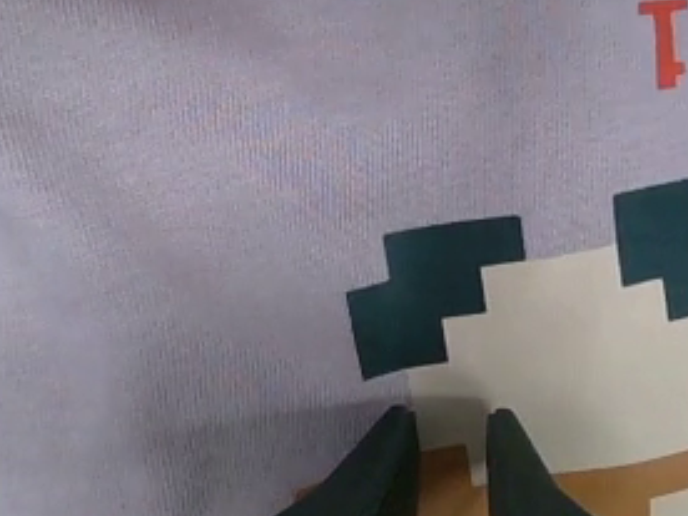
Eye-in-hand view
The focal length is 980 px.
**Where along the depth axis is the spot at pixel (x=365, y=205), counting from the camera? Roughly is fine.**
15 cm.

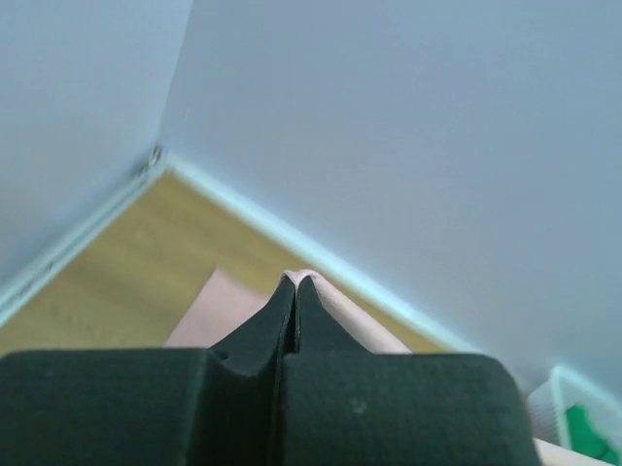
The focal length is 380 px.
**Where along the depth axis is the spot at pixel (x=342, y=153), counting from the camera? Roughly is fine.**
64 cm.

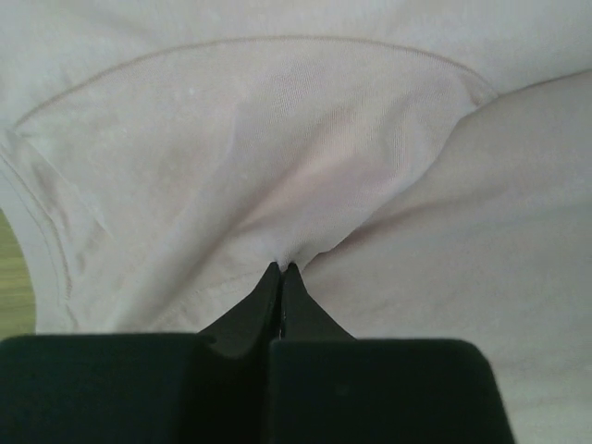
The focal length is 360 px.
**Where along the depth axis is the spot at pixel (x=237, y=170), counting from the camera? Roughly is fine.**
17 cm.

